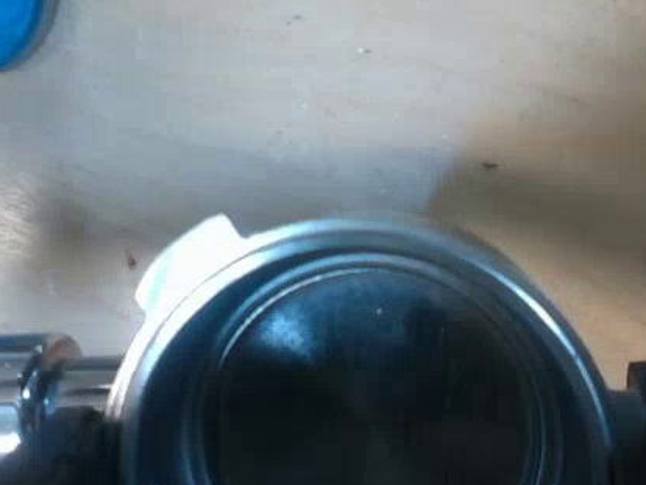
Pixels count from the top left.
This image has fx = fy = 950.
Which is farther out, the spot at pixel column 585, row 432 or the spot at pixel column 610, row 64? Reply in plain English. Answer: Of the two, the spot at pixel column 585, row 432 and the spot at pixel column 610, row 64, the farther is the spot at pixel column 610, row 64.
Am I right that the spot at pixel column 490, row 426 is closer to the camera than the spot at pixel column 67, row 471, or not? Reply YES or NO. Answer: NO
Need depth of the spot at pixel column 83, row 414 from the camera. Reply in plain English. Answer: The spot at pixel column 83, row 414 has a depth from the camera of 104 mm.
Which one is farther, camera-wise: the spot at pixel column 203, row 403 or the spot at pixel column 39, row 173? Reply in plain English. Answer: Between the spot at pixel column 203, row 403 and the spot at pixel column 39, row 173, the more distant from the lens is the spot at pixel column 39, row 173.
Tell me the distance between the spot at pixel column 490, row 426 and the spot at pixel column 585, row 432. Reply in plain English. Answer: Measured point to point, the spot at pixel column 490, row 426 and the spot at pixel column 585, row 432 are 14 mm apart.
